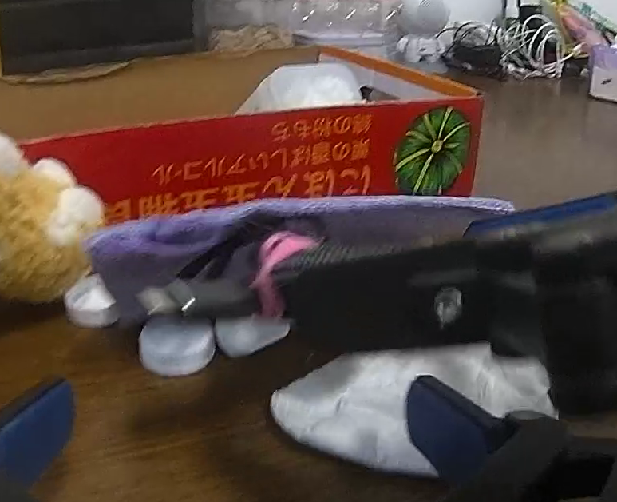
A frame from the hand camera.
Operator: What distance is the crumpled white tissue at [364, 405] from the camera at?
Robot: 0.187 metres.
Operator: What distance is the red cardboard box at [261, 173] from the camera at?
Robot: 0.309 metres.
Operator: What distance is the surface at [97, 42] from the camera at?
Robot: 0.610 metres.
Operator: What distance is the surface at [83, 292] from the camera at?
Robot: 0.249 metres.
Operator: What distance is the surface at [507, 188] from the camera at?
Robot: 0.415 metres.
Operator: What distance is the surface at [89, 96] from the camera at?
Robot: 0.461 metres.
